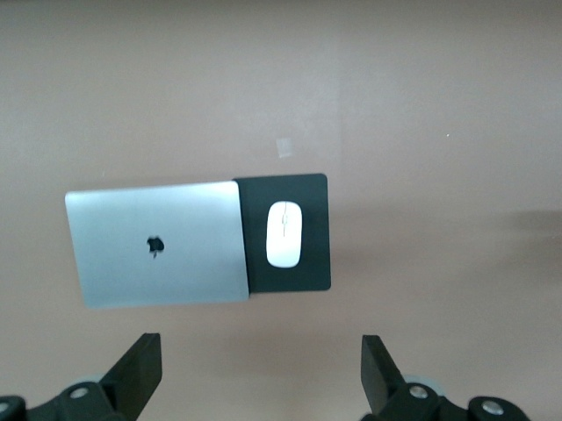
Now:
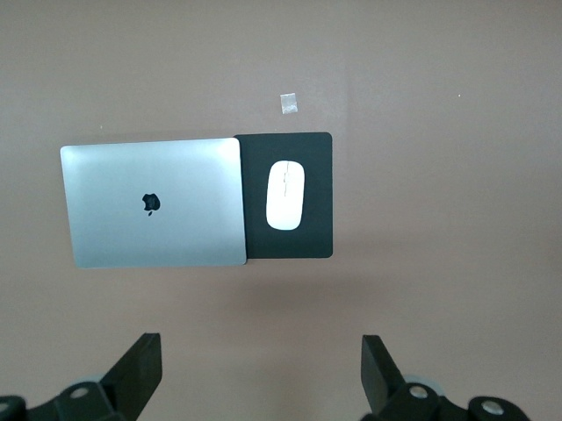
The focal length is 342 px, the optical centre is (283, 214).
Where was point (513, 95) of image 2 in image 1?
[498, 134]
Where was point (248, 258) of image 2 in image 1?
[251, 293]
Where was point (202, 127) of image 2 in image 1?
[201, 171]
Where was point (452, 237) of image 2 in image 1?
[444, 268]
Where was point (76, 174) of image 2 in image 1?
[81, 220]
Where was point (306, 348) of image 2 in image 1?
[309, 374]
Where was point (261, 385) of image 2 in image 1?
[267, 409]
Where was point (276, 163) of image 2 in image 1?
[274, 204]
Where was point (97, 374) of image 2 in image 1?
hidden
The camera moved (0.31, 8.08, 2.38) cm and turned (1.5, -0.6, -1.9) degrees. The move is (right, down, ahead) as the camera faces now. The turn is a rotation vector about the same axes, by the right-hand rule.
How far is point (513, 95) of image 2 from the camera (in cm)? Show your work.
Match in image 1: (498, 134)
Lens distortion: small
With the camera's turn undone = (498, 134) rotated by (-1.5, 0.6, 1.9) degrees = (504, 150)
Shift in y = 150 - 95 = 55 px
Pixels from centre = 150 - 214 = -64 px
Depth = (focal length * move down - pixels from centre * move ahead) / shift = (342 * 8.08 - (-64) * 2.38) / 55 = (2763.36 - (-152.32)) / 55 = 2915.68 / 55 = 53.0 cm
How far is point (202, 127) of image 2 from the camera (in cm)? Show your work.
Match in image 1: (201, 171)
Lens distortion: small
With the camera's turn undone = (201, 171) rotated by (-1.5, 0.6, 1.9) degrees = (206, 178)
Shift in y = 178 - 127 = 51 px
Pixels from centre = 178 - 214 = -36 px
Depth = (focal length * move down - pixels from centre * move ahead) / shift = (342 * 8.08 - (-36) * 2.38) / 51 = (2763.36 - (-85.68)) / 51 = 2849.04 / 51 = 55.9 cm
